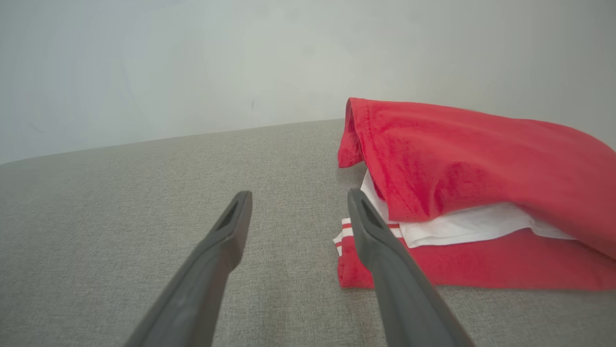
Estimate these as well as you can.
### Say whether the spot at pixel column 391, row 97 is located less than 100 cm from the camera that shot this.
Yes

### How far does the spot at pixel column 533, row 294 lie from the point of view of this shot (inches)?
5.8

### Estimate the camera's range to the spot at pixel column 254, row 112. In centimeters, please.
55.7

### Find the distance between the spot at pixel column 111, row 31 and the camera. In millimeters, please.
475

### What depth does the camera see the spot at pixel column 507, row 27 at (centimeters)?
45.2

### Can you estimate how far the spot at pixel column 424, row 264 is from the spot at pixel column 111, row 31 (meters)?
0.652

